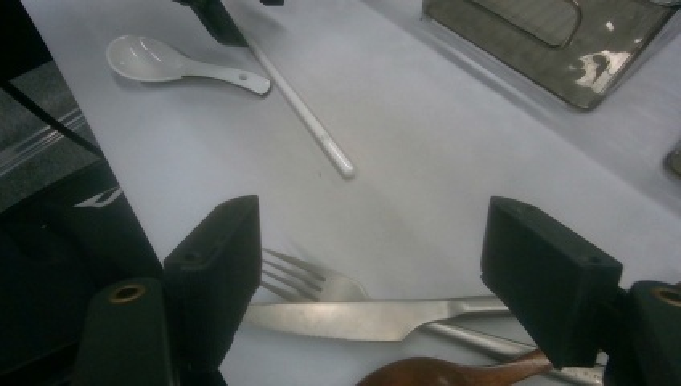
measured depth of the knife at pixel (362, 317)	17.6 cm.
measured depth of the spot at pixel (207, 63)	27.4 cm.
measured depth of the spot at pixel (305, 359)	17.9 cm.
measured depth of the spot at pixel (587, 150)	21.5 cm.
